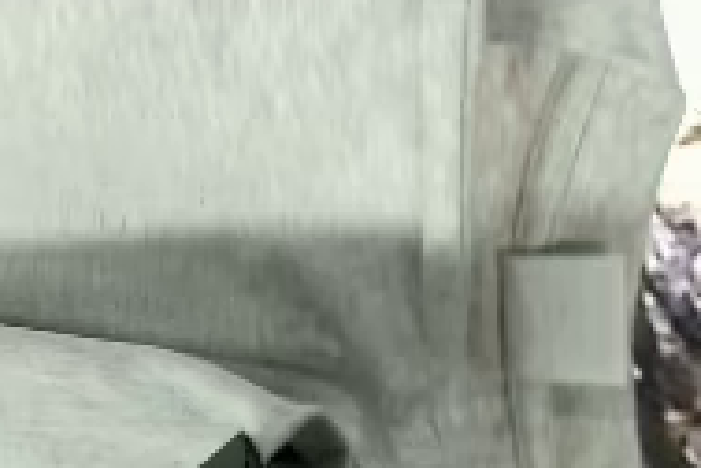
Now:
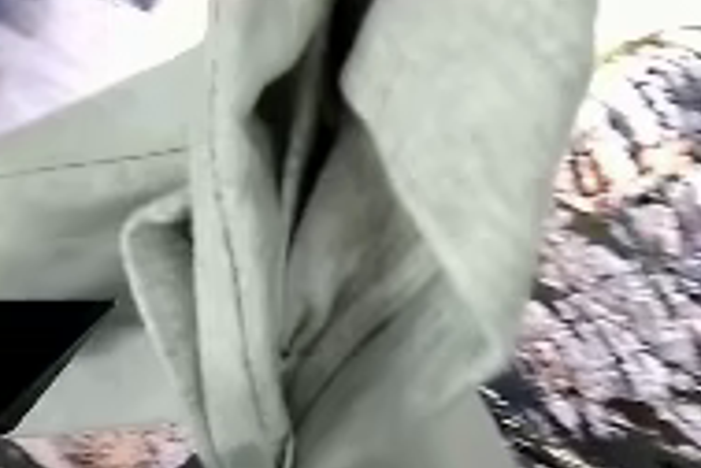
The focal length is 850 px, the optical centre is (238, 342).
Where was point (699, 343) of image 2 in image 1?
out of view
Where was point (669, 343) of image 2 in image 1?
out of view
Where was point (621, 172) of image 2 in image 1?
out of view
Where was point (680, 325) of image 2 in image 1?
out of view
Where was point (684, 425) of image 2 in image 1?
out of view
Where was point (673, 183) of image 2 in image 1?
out of view
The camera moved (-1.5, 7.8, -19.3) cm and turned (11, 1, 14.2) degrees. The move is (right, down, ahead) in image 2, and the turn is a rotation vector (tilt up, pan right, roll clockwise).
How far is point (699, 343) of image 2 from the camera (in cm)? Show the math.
Match in image 1: out of view, so can't triangulate
Depth by eye ≈ 39.1 cm
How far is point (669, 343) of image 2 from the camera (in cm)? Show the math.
Match in image 1: out of view, so can't triangulate
Depth by eye ≈ 39.7 cm
